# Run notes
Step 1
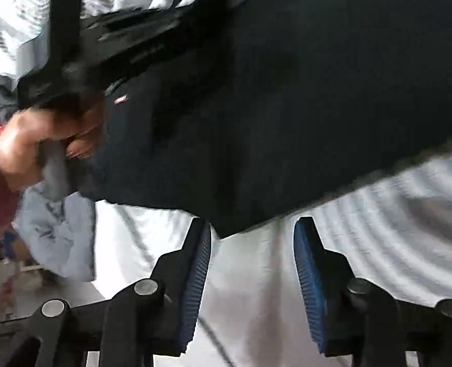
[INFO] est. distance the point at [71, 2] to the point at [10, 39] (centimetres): 45.0
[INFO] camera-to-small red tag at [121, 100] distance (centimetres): 34.3
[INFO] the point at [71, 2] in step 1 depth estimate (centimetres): 13.9
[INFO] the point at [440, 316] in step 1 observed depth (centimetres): 6.4
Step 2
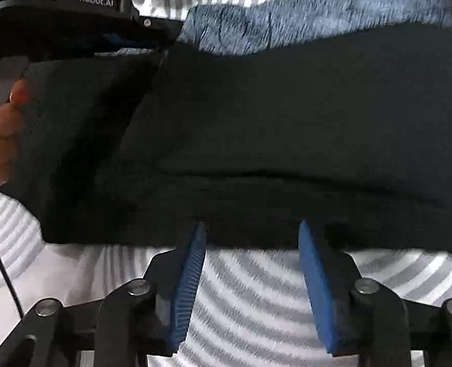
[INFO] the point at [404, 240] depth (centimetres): 15.1
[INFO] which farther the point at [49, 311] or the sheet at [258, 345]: sheet at [258, 345]
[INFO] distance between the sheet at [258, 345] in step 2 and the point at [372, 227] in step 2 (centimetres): 10.1
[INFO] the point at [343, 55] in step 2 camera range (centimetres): 16.5
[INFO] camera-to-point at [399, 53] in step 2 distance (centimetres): 15.2
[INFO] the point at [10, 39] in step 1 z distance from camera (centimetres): 43.1
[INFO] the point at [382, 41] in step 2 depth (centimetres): 15.7
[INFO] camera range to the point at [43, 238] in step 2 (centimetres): 24.2
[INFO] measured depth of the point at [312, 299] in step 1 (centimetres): 8.6
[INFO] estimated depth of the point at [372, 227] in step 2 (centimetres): 15.5
